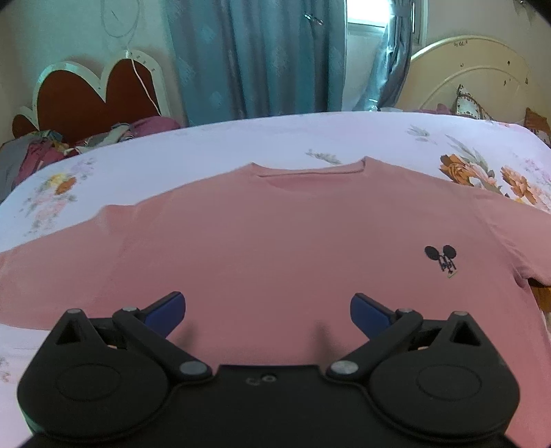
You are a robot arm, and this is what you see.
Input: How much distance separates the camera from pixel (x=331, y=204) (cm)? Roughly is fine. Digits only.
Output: 29
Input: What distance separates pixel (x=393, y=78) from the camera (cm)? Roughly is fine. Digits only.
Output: 104
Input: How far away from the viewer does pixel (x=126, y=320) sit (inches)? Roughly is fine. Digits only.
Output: 3
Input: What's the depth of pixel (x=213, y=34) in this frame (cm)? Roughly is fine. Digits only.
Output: 93
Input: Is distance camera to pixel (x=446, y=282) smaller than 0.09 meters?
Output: No
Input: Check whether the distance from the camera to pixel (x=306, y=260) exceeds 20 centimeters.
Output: Yes
